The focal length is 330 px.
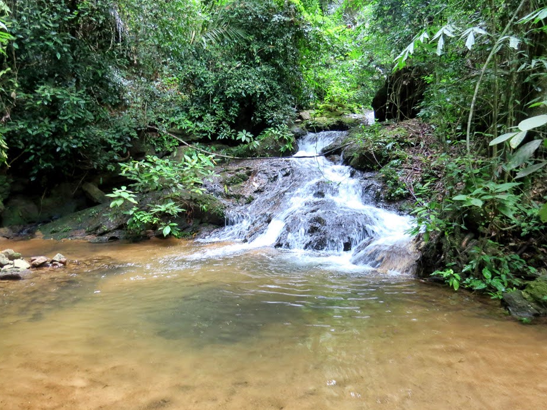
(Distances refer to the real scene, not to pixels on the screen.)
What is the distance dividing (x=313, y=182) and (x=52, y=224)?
657 centimetres

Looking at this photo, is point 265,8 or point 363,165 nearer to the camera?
point 363,165

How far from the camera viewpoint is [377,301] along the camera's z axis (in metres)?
3.19

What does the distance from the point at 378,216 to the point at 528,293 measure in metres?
3.41

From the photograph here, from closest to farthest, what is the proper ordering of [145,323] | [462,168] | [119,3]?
[145,323]
[462,168]
[119,3]

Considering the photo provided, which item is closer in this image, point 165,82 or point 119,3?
point 119,3

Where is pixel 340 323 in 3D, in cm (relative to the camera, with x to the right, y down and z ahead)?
(55, 97, 269)

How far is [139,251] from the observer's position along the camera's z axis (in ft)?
19.9

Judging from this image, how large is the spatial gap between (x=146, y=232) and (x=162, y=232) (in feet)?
1.28

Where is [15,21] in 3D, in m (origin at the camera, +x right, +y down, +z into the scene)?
(-4.53, -3.23, 5.85)

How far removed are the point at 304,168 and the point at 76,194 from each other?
6312mm

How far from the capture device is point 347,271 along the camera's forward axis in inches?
175

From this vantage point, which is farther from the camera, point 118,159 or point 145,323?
point 118,159

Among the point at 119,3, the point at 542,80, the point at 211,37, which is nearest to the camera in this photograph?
the point at 542,80

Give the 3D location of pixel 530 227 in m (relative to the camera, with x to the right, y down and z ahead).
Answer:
(2.59, 0.23, 3.33)

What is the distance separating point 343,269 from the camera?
15.0 ft

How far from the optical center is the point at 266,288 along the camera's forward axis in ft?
12.0

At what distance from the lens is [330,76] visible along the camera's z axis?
43.3ft

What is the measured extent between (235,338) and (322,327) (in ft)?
2.28

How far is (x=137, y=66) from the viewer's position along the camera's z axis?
26.0ft

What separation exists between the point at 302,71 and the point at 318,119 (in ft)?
6.10

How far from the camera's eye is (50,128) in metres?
7.23

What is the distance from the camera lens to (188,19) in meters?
7.92
